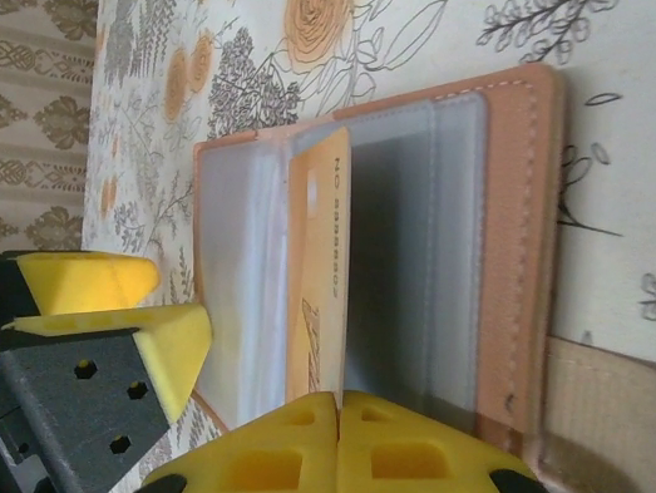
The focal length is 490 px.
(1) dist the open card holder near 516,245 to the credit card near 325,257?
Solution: Best guess: 1.4 in.
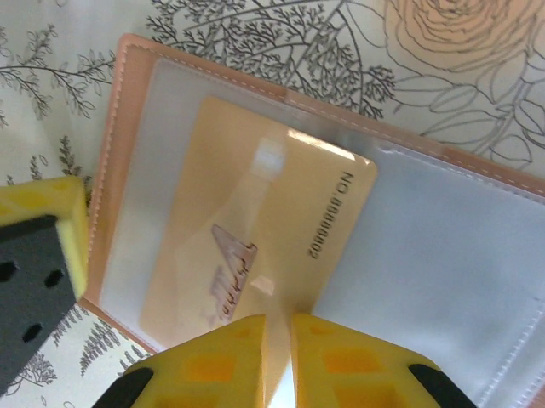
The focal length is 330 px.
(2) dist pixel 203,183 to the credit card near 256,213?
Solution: Best guess: 0.8 in.
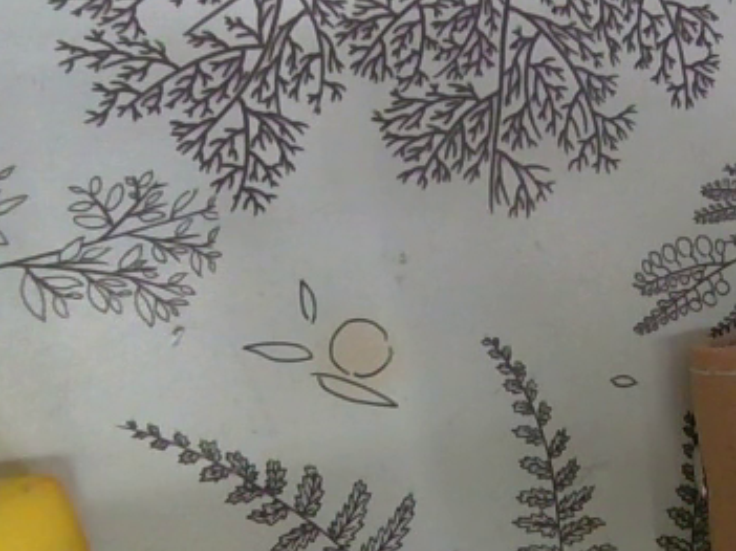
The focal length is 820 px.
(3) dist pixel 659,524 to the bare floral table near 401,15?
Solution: Best guess: 2.9 in.
